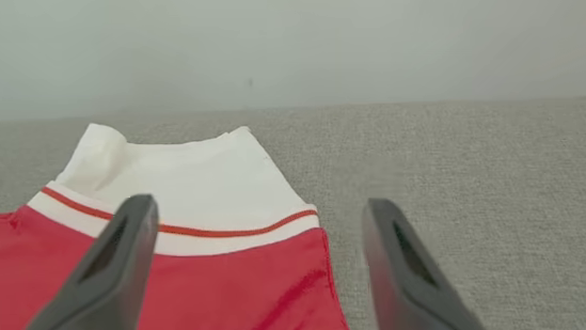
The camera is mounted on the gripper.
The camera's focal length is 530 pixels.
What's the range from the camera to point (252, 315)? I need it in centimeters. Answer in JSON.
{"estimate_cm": 20.4}

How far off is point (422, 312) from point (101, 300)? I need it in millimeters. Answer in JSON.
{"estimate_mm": 50}

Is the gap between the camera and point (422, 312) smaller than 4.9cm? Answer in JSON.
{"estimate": false}

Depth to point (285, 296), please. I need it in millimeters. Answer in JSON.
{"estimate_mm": 211}

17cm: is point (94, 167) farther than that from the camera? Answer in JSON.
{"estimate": true}

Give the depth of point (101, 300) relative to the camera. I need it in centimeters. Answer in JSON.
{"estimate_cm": 7.8}

